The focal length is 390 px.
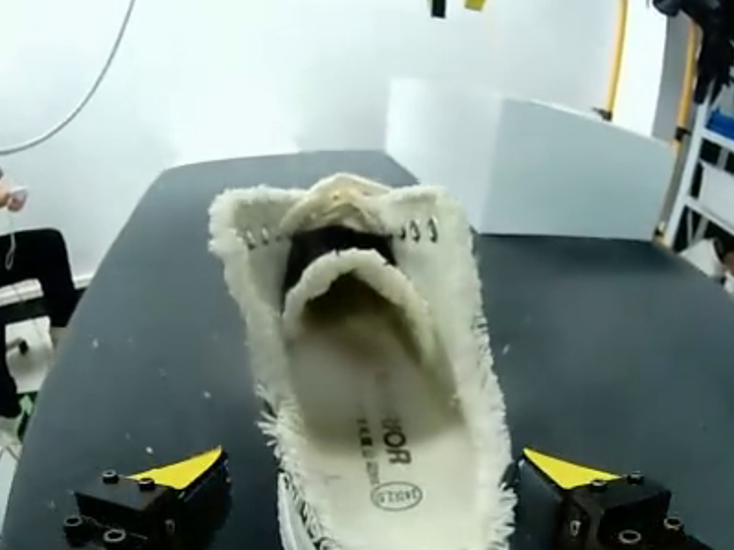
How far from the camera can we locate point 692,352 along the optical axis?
0.228 m

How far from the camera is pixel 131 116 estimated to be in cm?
119.5

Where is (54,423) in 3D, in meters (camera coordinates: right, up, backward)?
(-0.170, -0.073, -0.148)

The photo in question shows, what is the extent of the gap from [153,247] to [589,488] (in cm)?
37.2

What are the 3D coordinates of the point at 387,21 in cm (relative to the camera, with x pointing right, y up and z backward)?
(6.9, 98.1, -126.6)

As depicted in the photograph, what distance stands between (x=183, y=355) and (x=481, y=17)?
1663 millimetres

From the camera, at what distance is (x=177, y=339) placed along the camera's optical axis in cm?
21.7

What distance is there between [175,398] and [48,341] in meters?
1.587

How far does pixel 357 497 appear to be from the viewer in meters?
0.116

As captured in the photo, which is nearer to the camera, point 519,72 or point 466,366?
point 466,366

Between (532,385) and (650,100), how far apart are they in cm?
219.5

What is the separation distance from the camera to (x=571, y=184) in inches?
14.56

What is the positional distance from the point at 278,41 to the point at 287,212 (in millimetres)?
1371

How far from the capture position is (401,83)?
0.567 m

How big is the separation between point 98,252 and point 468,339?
176.7cm

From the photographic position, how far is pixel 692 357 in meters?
0.223

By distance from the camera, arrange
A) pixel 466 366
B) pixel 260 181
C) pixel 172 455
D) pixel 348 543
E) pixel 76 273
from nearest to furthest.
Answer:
pixel 348 543
pixel 466 366
pixel 172 455
pixel 260 181
pixel 76 273

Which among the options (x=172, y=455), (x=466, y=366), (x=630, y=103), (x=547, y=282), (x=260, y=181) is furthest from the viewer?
(x=630, y=103)

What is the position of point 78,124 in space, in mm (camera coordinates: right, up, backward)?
(-1119, 631, -1133)

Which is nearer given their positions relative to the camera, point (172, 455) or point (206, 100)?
point (172, 455)

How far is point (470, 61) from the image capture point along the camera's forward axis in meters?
1.397

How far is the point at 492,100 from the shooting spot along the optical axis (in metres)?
0.328

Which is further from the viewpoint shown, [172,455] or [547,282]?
[547,282]
